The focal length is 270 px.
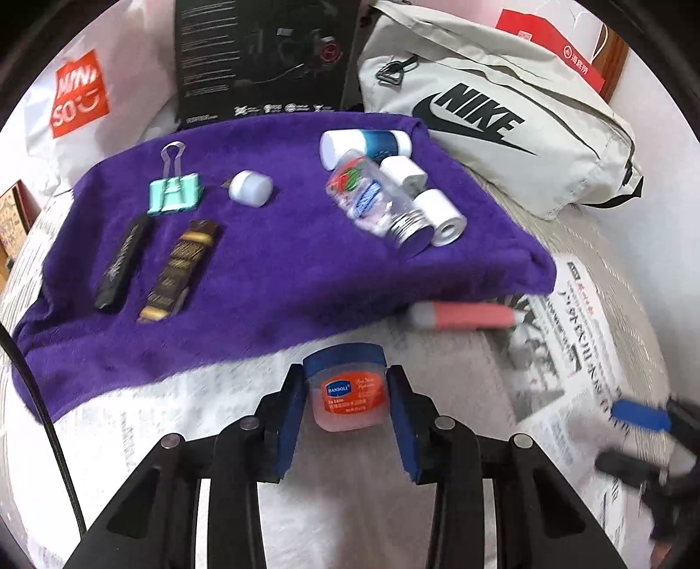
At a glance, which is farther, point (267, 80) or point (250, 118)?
point (267, 80)

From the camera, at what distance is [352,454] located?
111 mm

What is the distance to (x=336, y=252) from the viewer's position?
16.5 centimetres

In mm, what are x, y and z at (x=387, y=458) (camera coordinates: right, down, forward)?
(20, 73, 112)

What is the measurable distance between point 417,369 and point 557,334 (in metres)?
0.132

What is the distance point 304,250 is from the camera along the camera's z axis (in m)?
0.162

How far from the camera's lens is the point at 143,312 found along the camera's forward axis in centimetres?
11.5

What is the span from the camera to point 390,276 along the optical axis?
0.117 m

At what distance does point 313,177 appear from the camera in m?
0.202

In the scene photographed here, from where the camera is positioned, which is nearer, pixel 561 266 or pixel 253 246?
pixel 253 246

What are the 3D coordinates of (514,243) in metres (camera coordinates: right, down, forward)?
(0.113, -0.041, 0.152)

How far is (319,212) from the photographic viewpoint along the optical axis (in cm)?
18.1

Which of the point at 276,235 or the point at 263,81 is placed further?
the point at 263,81

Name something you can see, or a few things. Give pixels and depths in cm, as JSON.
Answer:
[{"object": "small lip balm jar", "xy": [345, 389], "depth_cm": 10.3}, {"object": "purple towel", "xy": [285, 272], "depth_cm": 15.2}, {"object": "newspaper", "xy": [568, 350], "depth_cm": 15.8}]

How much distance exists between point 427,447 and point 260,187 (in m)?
0.175

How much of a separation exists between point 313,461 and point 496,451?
0.079 meters

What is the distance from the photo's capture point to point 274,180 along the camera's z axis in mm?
195

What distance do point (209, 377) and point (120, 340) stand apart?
0.161 feet
